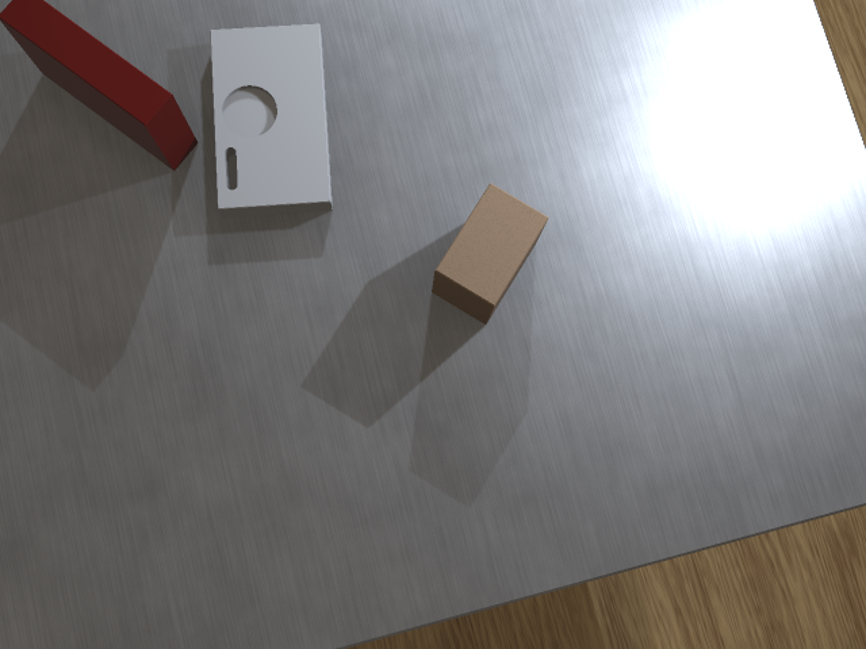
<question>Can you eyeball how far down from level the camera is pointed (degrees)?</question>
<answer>79</answer>
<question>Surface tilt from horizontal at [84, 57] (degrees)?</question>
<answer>0</answer>
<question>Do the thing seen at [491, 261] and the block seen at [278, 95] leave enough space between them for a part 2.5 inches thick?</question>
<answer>Yes.</answer>
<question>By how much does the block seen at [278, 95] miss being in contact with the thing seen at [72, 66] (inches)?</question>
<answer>0.6</answer>
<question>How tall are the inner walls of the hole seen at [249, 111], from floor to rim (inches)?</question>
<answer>0.2</answer>
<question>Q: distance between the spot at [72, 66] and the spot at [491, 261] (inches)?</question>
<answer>11.8</answer>
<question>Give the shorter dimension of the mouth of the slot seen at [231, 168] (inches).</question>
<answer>0.3</answer>
